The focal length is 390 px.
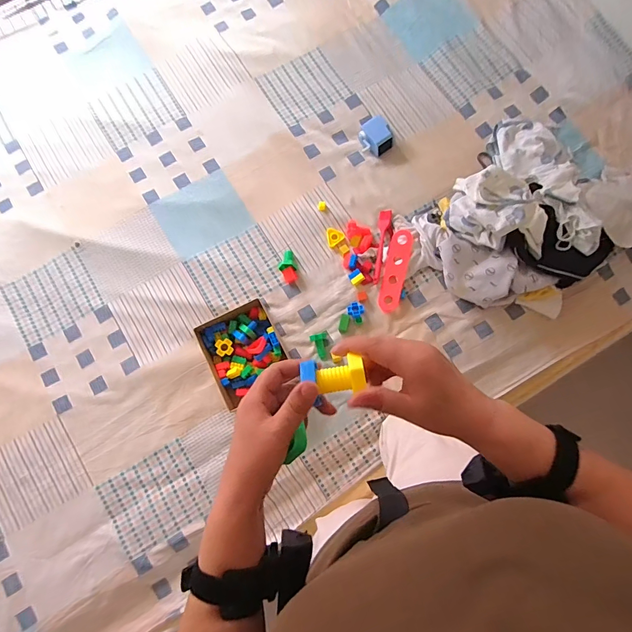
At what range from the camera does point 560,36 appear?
1067mm

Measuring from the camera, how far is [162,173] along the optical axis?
1055 mm

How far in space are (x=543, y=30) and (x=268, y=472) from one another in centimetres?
134.8

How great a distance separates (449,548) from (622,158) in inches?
46.88

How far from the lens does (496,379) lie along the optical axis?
88.9 centimetres

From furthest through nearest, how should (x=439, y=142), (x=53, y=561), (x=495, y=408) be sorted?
(x=439, y=142)
(x=53, y=561)
(x=495, y=408)

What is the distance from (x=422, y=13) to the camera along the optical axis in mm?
1141

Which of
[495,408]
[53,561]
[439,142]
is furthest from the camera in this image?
[439,142]

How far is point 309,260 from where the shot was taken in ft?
3.276

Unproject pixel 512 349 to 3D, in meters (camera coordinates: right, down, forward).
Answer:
(0.470, 0.084, 0.905)

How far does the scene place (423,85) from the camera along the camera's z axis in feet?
3.652

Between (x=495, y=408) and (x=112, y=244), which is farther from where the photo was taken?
(x=112, y=244)

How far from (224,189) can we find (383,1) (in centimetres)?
71.7

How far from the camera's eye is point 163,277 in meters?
0.988

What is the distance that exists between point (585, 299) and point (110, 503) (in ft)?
3.982

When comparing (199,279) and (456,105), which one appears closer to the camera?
(199,279)

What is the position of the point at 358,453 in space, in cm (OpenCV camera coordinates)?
(10.0, 32.3, 87.9)

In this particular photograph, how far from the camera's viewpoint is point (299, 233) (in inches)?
39.99

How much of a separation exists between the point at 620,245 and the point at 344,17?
97.9 centimetres

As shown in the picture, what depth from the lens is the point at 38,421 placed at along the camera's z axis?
90.4 cm

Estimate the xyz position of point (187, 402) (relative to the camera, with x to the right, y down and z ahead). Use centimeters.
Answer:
(-30.7, 21.1, 92.4)

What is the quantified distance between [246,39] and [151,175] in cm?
48.9
